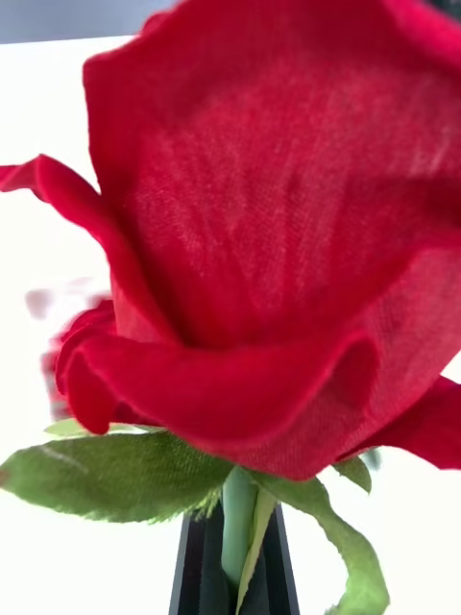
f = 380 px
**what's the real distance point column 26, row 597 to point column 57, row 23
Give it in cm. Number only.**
44.1

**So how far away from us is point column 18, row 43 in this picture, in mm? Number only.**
303

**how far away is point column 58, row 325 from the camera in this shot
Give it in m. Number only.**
0.285

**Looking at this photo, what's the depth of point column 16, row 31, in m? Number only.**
0.300

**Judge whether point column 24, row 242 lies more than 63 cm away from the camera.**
no

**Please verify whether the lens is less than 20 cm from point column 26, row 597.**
no

